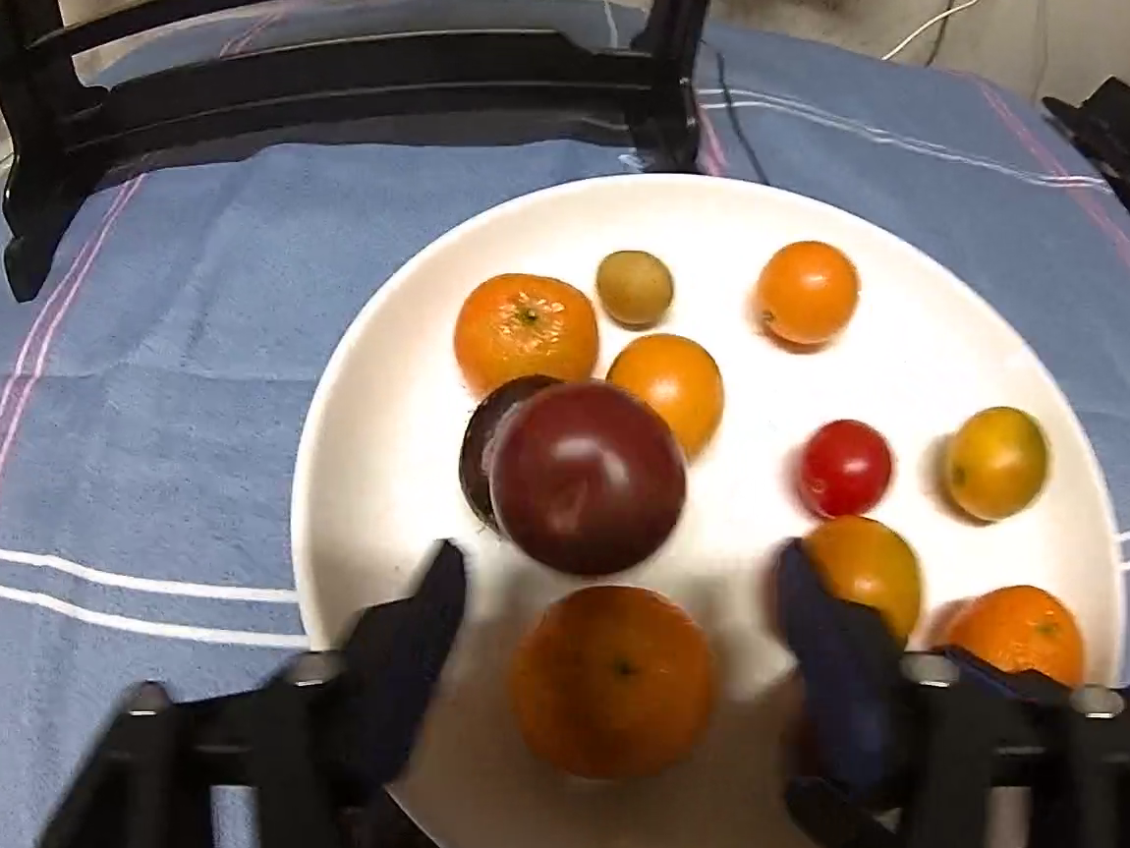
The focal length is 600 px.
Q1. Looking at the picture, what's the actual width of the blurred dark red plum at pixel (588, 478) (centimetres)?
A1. 3.8

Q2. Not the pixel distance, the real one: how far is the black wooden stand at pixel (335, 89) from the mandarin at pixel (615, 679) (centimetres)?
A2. 27.2

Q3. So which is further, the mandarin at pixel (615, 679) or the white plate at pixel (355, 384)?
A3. white plate

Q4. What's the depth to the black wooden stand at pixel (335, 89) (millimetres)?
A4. 234

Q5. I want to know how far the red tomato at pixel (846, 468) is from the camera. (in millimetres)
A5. 160

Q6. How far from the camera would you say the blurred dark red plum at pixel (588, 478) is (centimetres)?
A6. 11.1

